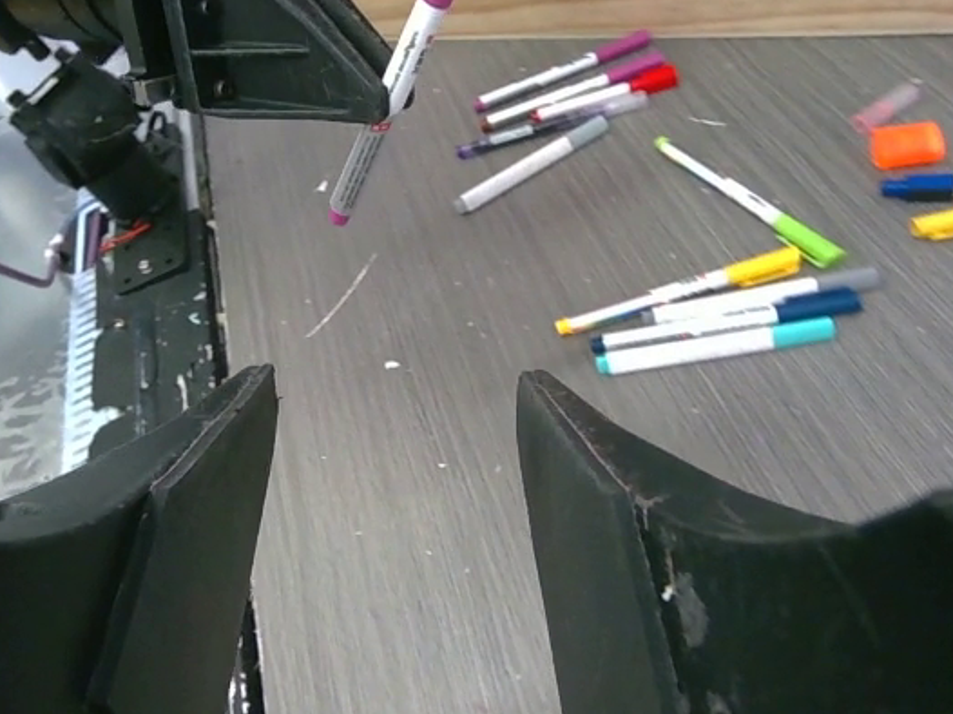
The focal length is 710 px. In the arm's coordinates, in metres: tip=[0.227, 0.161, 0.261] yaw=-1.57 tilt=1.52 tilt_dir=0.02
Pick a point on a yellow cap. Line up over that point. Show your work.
Yellow cap: pixel (779, 263)
Going straight down, the gripper lands at: (557, 632)
Gap right in the picture ~ 0.150 m
Gap up in the picture ~ 0.178 m
Picture right, in the arm's axes = (cos(yaw), sin(yaw)) = (cos(-1.57), sin(-1.57)) = (0.001, -1.000)
Picture up, in the arm's axes = (-sin(yaw), cos(yaw)) = (1.000, 0.001)
Move = gap right * picture right + gap up * picture up = 0.150 * (0.001, -1.000) + 0.178 * (1.000, 0.001) = (0.178, -0.150) m
Target = tip + move = (0.227, 0.161) + (0.178, -0.150) = (0.405, 0.011) m
Length of the move = sqrt(0.178**2 + (-0.150)**2) = 0.233 m
Lined up before moving (within 0.02 m)? 0.233 >= 0.02, so no
